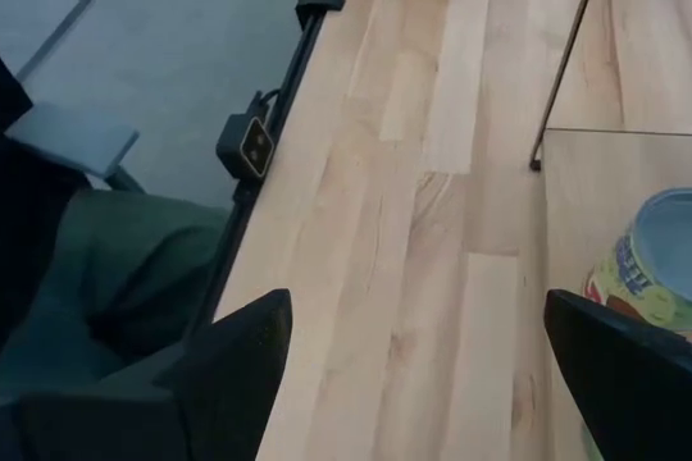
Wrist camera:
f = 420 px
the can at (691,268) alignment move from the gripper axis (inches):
5 right, 1 down
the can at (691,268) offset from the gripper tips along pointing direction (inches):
3
